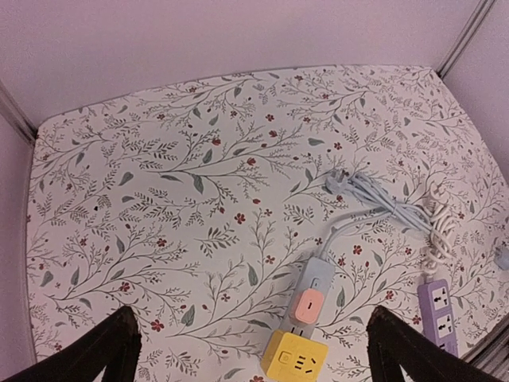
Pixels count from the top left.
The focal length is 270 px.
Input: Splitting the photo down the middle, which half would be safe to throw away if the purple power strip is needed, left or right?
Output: Left
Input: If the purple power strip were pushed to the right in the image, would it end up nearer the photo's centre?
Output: No
